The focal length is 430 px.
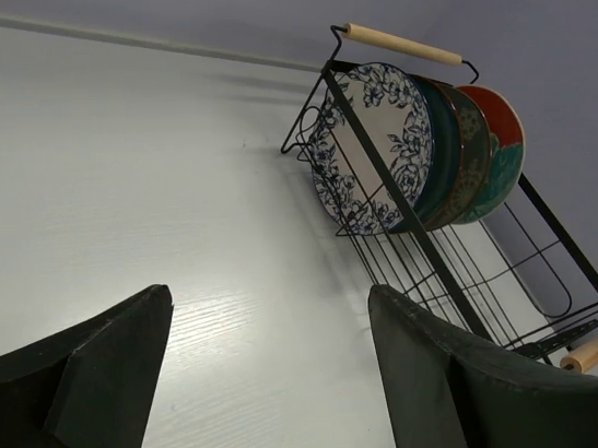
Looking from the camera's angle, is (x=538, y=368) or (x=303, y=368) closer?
(x=538, y=368)

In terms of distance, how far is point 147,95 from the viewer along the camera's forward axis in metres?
0.576

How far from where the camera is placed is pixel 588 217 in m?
0.743

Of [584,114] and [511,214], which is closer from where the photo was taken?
[584,114]

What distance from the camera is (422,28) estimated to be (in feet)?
3.054

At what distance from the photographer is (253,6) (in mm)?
705

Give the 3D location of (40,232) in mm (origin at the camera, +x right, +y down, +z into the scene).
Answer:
(-242, 8, 391)

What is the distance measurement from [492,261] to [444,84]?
1.233ft

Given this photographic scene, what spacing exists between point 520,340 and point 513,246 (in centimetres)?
23.7

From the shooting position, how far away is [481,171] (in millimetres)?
530

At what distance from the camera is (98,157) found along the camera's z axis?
1.563 ft

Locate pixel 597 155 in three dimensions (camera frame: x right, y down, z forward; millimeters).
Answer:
(496, -113, 727)

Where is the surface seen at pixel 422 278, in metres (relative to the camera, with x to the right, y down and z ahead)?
(0.185, 0.082, 0.645)

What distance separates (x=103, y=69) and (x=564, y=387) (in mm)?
631

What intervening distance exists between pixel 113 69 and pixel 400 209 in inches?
16.57

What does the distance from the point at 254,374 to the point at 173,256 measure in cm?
14.9

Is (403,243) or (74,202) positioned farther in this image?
(403,243)

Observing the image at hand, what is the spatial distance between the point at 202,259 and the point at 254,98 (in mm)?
335

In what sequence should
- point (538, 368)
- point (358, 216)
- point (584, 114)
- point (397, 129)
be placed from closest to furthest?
1. point (538, 368)
2. point (397, 129)
3. point (358, 216)
4. point (584, 114)

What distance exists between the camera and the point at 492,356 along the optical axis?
8.2 cm

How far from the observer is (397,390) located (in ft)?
0.378

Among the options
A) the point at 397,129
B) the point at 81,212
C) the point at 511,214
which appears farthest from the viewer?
the point at 511,214

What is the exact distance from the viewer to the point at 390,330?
0.122 metres
